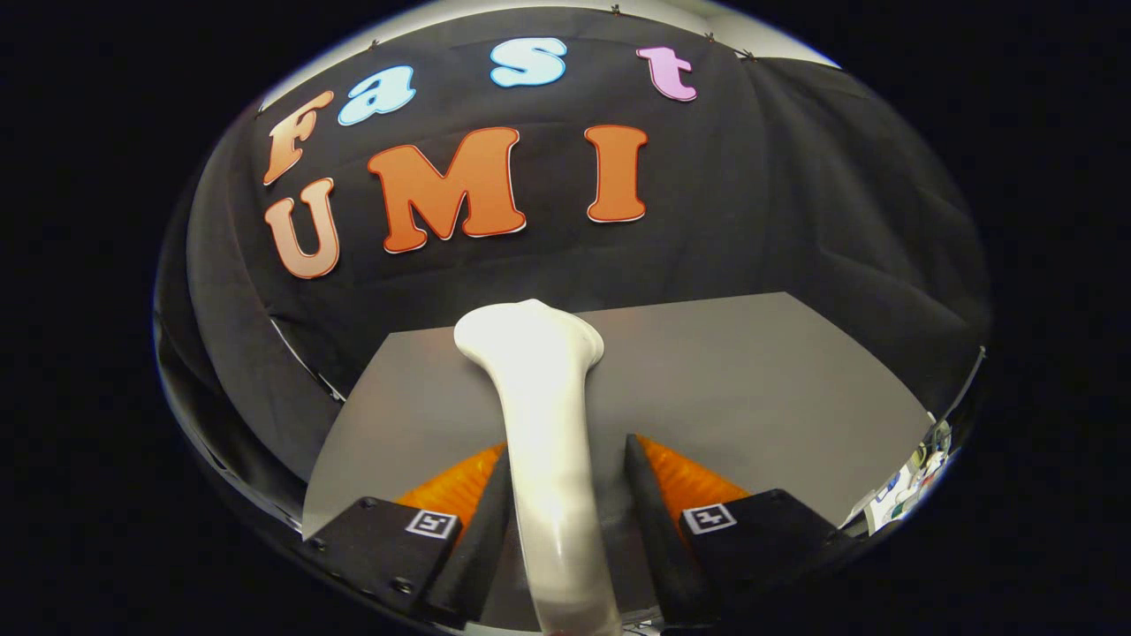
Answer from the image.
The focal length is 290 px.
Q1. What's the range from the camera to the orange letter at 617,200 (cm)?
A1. about 68.2 centimetres

